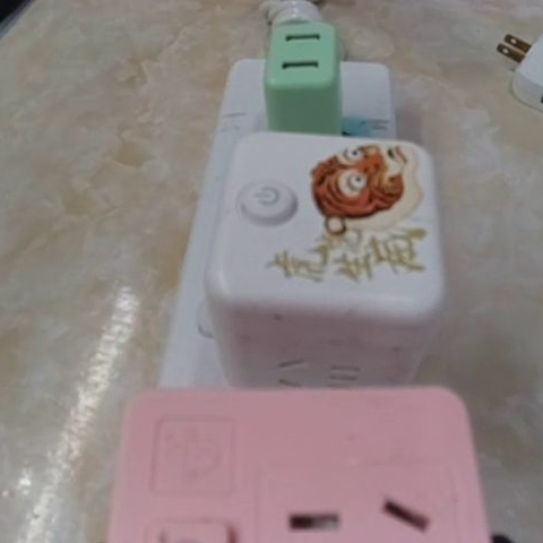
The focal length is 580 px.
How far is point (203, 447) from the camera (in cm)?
9.0
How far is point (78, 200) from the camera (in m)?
0.26
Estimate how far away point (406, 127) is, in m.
0.28
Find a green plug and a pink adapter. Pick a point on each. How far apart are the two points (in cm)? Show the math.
Green plug: at (303, 55), depth ≈ 19.6 cm
Pink adapter: at (284, 466), depth ≈ 8.9 cm
Offset in the image plane ≈ 10.7 cm
Depth offset = 19.6 - 8.9 = 10.7 cm
Total distance = sqrt(offset in the image plane^2 + depth offset^2) = sqrt(10.7^2 + 10.7^2) = 15.1 cm
